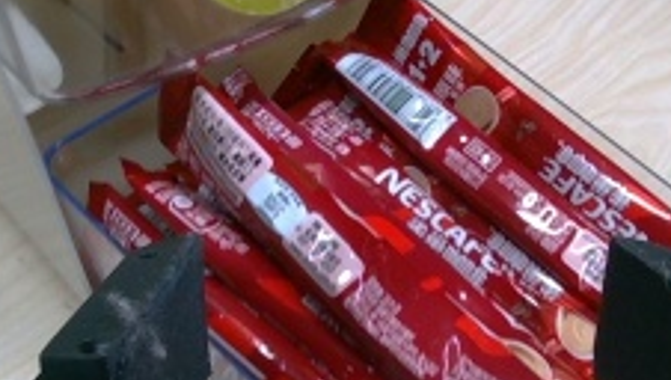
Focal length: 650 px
From the camera's point of view, is the point at (431,43) or the point at (280,295) farther away?
point at (431,43)
If I'm looking through this camera, how far away is the point at (209,209)? I need it in mm.
153
Which has the larger depth value, the point at (627,152) or the point at (559,256)?
point at (627,152)
camera to the point at (247,212) distance pls
I need it in mm.
143
If I'm looking through this camera, how far away is the point at (411,129)? I need it in mm.
175
